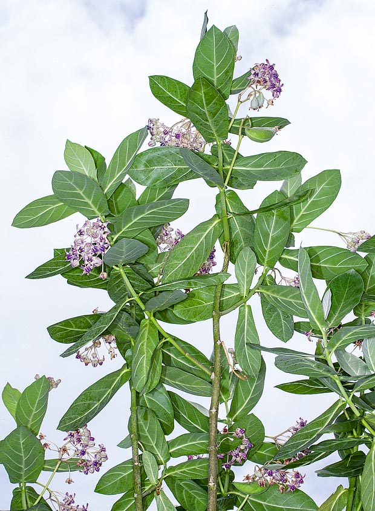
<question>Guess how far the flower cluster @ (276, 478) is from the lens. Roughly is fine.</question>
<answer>1.7 m</answer>
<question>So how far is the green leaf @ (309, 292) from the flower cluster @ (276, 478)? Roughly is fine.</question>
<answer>0.4 m</answer>
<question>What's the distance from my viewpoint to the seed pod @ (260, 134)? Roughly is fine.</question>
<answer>1.7 m</answer>
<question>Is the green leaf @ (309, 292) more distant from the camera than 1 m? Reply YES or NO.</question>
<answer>YES</answer>
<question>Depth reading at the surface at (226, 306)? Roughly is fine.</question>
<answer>1.7 m</answer>
